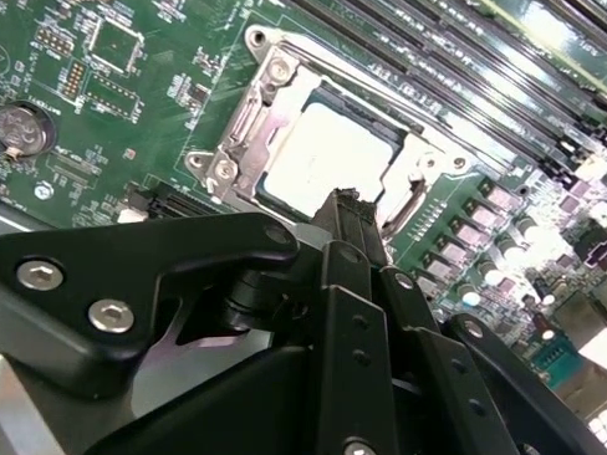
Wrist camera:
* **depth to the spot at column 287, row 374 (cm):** 8.3
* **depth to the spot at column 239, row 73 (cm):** 19.1
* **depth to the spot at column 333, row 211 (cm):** 15.3
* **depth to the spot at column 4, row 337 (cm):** 7.0
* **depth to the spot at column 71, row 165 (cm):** 21.2
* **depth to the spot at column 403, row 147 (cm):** 19.4
